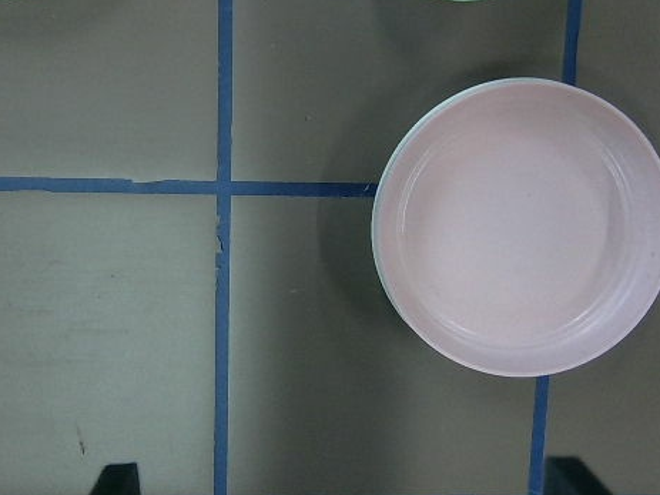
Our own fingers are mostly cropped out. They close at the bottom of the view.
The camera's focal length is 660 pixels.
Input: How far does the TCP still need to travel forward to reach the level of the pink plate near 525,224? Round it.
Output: Roughly 32 centimetres.
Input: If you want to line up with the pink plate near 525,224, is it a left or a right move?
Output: Right.
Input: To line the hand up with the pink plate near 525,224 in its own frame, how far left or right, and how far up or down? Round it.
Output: Right 16 centimetres, then up 3 centimetres.
